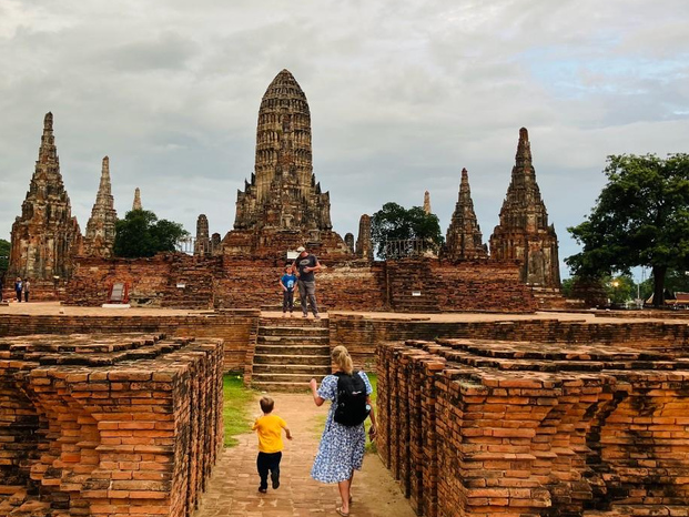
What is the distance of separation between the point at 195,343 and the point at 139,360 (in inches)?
83.2

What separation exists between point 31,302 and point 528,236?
85.2ft

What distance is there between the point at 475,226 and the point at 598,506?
3979 centimetres

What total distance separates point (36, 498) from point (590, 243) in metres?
29.7

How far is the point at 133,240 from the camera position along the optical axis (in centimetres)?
5881

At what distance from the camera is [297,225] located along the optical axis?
46634 millimetres

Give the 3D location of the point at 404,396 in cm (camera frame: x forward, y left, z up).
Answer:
(613, -57, -133)

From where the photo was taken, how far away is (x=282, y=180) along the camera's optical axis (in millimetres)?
47204

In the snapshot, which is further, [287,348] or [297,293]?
[297,293]

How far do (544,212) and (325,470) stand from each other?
113 ft

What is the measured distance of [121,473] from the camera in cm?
394

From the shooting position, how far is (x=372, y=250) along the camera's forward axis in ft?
158

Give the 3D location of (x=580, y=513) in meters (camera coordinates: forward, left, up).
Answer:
(4.18, -1.53, -1.66)

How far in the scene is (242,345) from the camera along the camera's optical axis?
12966 mm

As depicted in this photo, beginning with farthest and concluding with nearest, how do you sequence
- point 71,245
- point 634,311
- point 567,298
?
point 71,245 > point 567,298 > point 634,311

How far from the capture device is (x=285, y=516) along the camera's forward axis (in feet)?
16.7

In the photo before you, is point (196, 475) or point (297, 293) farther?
point (297, 293)

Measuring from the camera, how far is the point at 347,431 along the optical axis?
17.4 feet

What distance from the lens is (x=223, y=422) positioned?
7.98m

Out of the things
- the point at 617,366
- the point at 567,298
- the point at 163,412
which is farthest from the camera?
the point at 567,298

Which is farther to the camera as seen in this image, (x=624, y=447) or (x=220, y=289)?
(x=220, y=289)

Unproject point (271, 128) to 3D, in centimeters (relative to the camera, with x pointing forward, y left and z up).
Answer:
(5948, 691, 1226)

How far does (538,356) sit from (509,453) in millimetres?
1219
